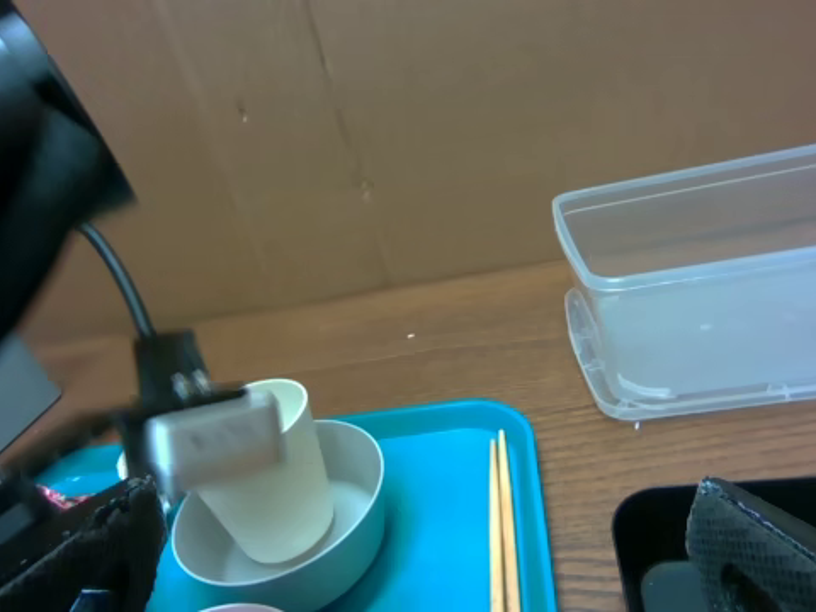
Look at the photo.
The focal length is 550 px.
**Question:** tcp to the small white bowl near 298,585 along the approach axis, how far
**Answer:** 11.4 cm.

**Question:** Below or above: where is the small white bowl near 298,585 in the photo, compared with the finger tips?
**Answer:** Below.

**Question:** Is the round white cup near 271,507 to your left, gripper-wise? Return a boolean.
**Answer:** True

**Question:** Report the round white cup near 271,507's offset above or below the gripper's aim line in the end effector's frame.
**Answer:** 14.6 cm down.

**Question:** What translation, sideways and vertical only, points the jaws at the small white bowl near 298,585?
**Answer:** 6.2 cm to the left, 16.5 cm down.

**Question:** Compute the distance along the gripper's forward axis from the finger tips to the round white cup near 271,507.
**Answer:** 14.6 cm.

